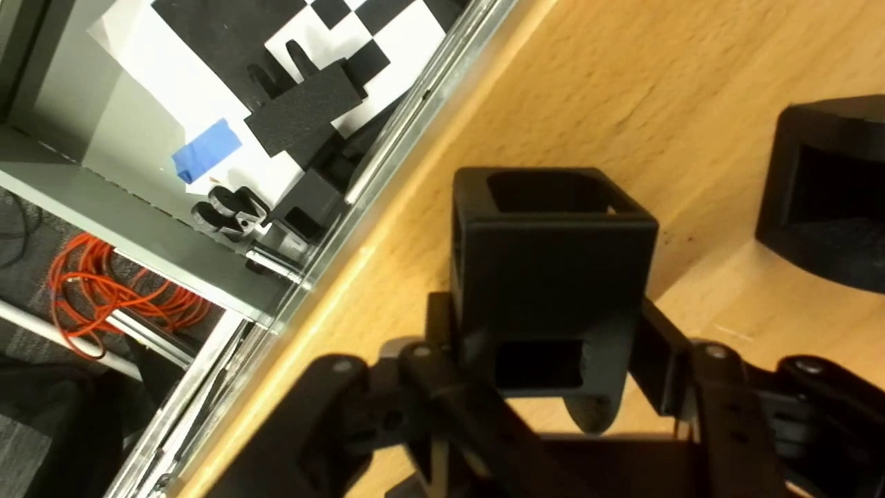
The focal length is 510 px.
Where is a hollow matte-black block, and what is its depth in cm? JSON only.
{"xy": [556, 277], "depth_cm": 12.0}
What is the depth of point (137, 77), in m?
0.361
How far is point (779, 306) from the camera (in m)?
0.180
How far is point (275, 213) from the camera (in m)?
0.356
